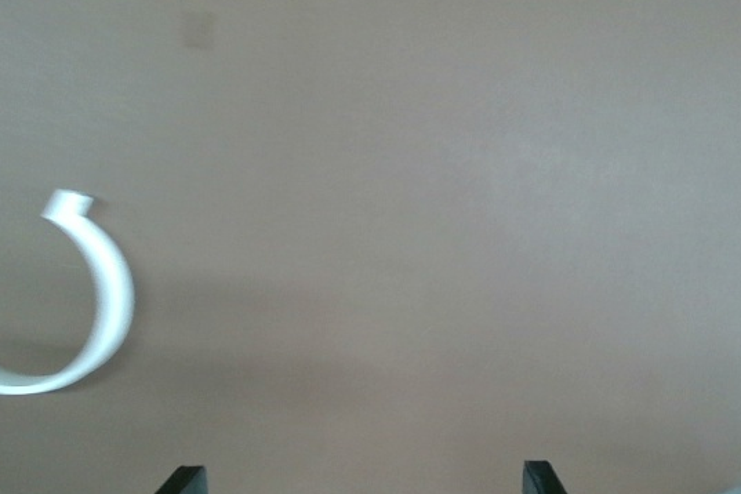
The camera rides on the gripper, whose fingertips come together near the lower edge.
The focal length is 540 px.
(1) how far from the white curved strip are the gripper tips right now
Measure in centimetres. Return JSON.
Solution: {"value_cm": 40.0}
